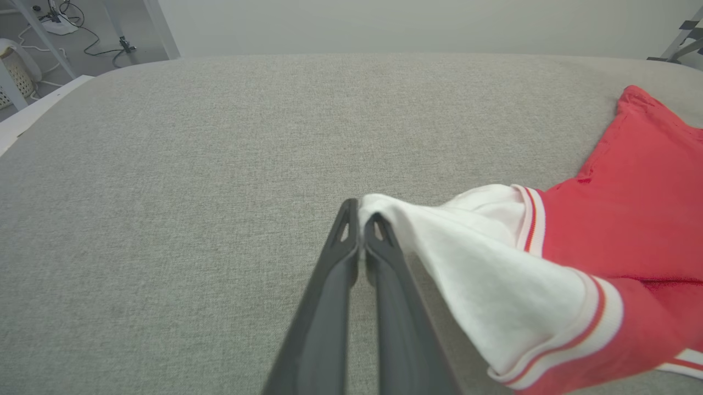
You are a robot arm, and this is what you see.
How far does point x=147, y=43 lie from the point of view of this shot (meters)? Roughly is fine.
1.20 meters

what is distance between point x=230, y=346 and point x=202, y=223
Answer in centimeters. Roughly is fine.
8 centimeters

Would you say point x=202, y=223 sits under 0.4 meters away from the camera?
Yes

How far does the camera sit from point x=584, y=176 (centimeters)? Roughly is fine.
21 centimeters

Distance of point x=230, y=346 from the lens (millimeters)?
136 millimeters

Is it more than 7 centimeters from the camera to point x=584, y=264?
Yes

